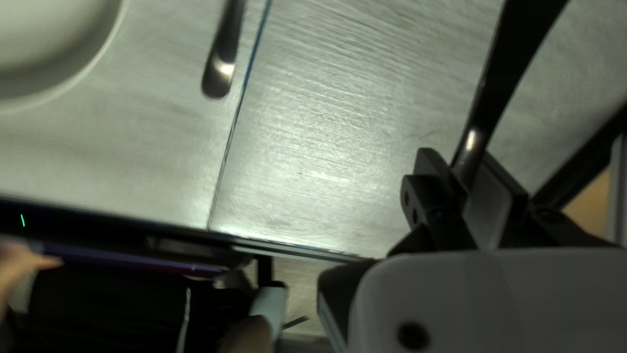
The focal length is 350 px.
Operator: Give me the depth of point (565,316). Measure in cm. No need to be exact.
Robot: 7 cm
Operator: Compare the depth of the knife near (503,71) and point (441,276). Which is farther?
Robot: the knife near (503,71)
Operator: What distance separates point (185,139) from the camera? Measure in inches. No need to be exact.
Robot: 11 in
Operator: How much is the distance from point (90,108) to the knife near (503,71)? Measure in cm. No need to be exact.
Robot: 27 cm
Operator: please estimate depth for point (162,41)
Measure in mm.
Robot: 235 mm
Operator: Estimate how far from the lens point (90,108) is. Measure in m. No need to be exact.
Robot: 0.26 m
